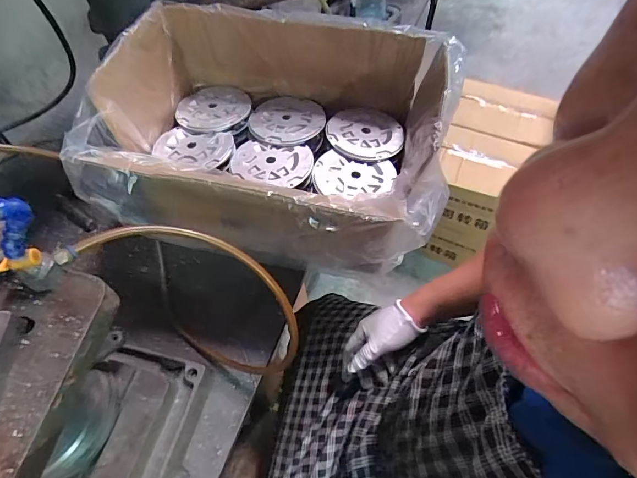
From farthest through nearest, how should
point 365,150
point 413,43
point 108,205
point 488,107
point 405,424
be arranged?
point 488,107, point 365,150, point 413,43, point 108,205, point 405,424

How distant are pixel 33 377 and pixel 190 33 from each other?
584 mm

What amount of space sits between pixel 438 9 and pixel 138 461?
87.65 inches

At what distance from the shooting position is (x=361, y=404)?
0.59 m

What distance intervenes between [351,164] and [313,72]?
18.7cm

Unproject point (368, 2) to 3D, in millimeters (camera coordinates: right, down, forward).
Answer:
(153, -724, 1219)

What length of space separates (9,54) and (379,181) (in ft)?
3.44

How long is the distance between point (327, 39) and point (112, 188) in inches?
15.50

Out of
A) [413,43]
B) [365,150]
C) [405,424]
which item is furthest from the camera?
[365,150]

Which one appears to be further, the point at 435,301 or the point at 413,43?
the point at 413,43

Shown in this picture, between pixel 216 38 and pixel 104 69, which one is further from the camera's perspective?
pixel 216 38

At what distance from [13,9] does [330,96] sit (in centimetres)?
81.9

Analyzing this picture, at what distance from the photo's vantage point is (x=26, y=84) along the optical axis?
1.12 m

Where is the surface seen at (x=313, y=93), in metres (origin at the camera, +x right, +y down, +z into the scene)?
(-0.010, -0.272, 0.744)

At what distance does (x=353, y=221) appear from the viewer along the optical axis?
18.47 inches

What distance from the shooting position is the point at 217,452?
0.61 metres

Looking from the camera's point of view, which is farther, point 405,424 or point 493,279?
point 405,424

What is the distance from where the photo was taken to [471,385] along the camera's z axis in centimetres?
30.4

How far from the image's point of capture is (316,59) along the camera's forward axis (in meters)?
0.67

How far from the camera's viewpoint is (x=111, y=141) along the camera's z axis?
1.944 ft

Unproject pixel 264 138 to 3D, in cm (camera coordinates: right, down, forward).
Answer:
(-9.4, -17.4, 69.2)

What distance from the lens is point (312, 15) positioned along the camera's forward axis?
626mm

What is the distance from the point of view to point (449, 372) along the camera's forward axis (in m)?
0.35
